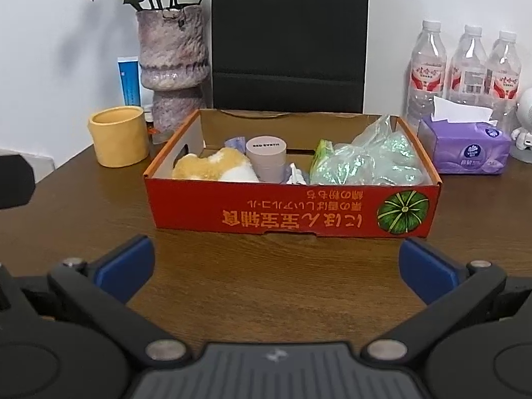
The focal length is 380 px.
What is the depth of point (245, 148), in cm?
56.7
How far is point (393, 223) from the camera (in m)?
0.406
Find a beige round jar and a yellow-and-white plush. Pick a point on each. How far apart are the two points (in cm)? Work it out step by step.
Beige round jar: at (266, 155), depth: about 50.2 cm
Yellow-and-white plush: at (215, 165), depth: about 47.0 cm
Gap in the image plane: about 6.5 cm
Depth gap = 50.2 - 47.0 = 3.2 cm
Distance = sqrt(gap in the image plane^2 + depth gap^2) = sqrt(6.5^2 + 3.2^2) = 7.2 cm
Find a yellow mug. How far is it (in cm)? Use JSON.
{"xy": [119, 136], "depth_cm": 56.7}
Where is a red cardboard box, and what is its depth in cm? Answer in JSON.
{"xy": [293, 216], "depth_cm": 41.0}
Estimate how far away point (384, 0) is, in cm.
62.4
